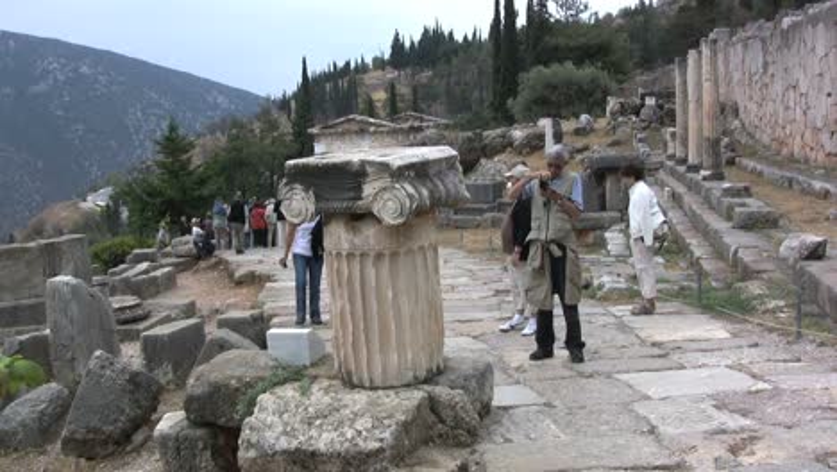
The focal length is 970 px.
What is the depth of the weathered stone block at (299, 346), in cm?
533.2
